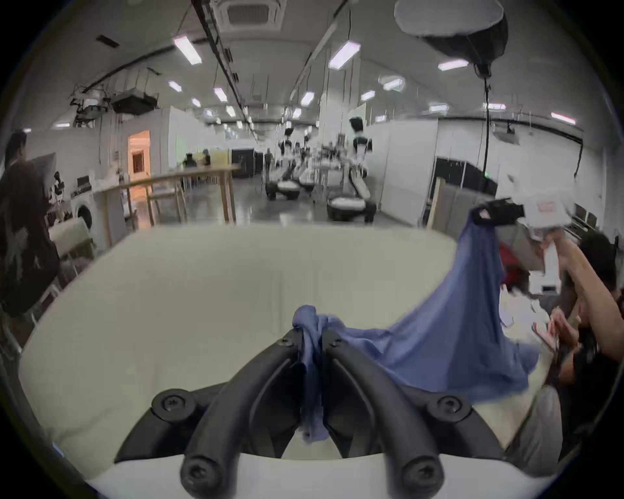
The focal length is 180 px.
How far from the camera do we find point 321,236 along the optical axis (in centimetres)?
87.3

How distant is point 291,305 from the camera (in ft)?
1.457

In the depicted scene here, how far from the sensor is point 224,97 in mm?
4870

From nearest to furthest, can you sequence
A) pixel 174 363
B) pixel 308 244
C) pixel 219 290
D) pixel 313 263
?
pixel 174 363, pixel 219 290, pixel 313 263, pixel 308 244

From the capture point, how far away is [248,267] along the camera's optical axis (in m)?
0.582

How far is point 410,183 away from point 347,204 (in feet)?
3.907

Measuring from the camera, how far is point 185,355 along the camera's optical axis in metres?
0.269

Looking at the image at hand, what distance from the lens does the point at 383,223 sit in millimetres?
2850

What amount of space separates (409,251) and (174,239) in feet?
3.697

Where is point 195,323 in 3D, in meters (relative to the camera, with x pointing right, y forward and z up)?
(-0.267, 0.346, -0.168)

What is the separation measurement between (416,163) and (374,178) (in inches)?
40.66

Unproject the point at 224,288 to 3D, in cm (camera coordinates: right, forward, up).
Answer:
(-24.6, 47.4, -10.7)

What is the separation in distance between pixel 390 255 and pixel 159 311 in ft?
2.749

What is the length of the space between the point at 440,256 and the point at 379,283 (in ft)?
1.584

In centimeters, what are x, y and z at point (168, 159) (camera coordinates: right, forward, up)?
(-480.7, 446.6, 306.0)

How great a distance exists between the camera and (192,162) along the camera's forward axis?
4851 millimetres

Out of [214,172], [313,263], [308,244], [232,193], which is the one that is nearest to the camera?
[313,263]

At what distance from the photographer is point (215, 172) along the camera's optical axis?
1.426 metres

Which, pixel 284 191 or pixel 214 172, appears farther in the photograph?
pixel 284 191

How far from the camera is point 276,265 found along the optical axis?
0.612 metres

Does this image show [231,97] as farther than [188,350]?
Yes

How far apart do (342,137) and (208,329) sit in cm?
603.9
